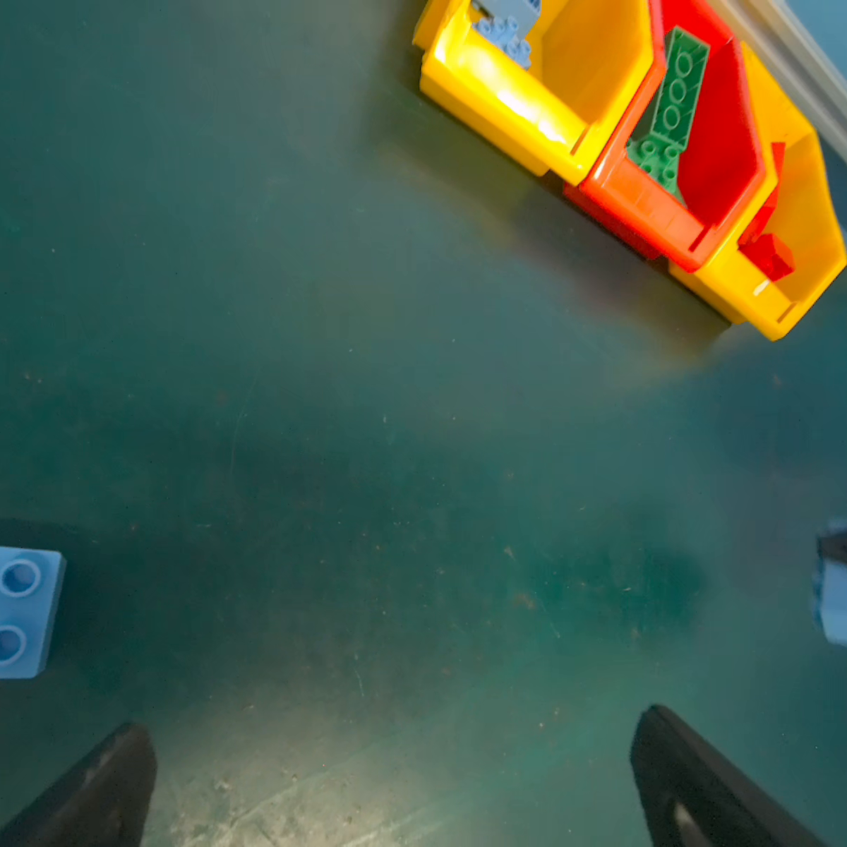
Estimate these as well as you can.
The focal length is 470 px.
Q: Suppose the lens faces south horizontally: is the yellow bin located at x=551, y=110 more to the east or west of the image centre?
A: west
Q: Is the yellow bin located at x=551, y=110 neither left of the centre nor in the exact middle of the photo?
A: yes
